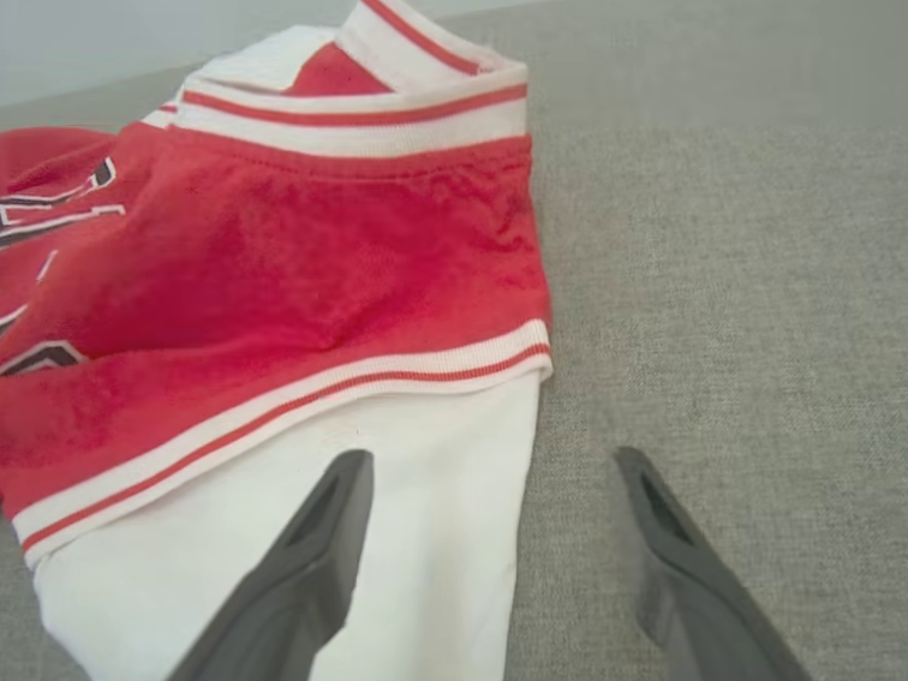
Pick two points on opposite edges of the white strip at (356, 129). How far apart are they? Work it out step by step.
Actual size ≈ 8.6 cm
Edges: (214, 133), (524, 126)
Size in the image = sqrt((524 - 214)^2 + (133 - 126)^2) = 310 px
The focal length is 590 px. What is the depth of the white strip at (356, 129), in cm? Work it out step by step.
Depth = focal length * actual size / size in the image = 590 * 8.6 / 310 = 16.4 cm
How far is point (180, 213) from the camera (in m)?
0.164
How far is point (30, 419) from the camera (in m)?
0.170
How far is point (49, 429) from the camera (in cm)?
17.1
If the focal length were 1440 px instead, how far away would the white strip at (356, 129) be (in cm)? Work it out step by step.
Depth = focal length * actual size / size in the image = 1440 * 8.6 / 310 = 39.9 cm
